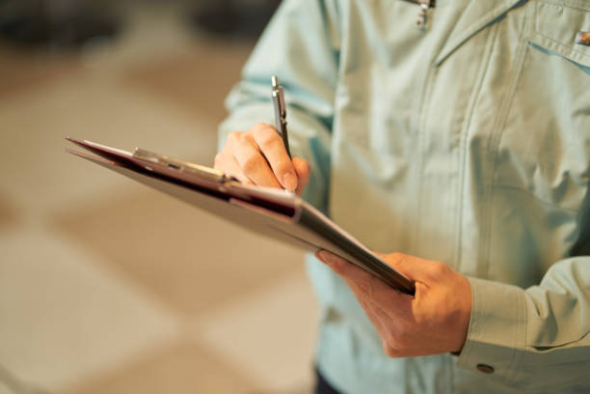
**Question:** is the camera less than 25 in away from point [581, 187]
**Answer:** No

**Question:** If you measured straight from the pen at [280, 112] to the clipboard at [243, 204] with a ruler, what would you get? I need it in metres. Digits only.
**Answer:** 0.167

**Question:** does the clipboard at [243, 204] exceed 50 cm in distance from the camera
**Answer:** Yes

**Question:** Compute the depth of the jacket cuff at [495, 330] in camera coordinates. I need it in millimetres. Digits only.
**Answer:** 1037

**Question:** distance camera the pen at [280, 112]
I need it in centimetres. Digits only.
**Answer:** 102.4

